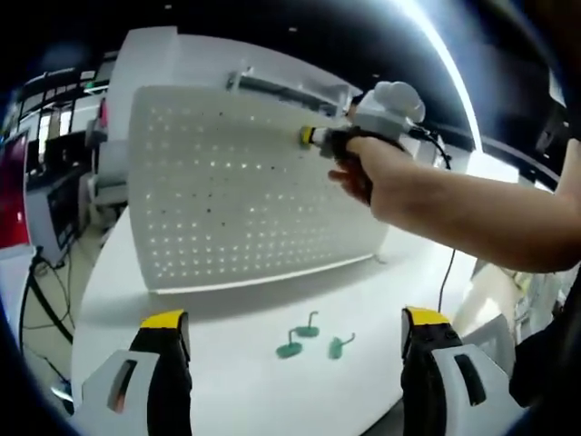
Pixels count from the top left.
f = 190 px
how far away is the white perforated mounting plate at 235,192 from the camera in this shot
Give it in centimetres.
30.8 cm

Which has more distance from the camera: the surface at 345,351 or the white table at 245,381?
the surface at 345,351

Given the surface at 162,215 and the surface at 406,281, return the one closer to the camera.
the surface at 162,215

what is distance between the white perforated mounting plate at 235,192 and the white table at 245,381
Give it in centimetres.
30.4 cm

How much distance separates the camera from the surface at 212,309, in centimetres?
32.3 cm

Need depth of the surface at 390,134 from the camera. Give it in centimetres.
16.9 cm

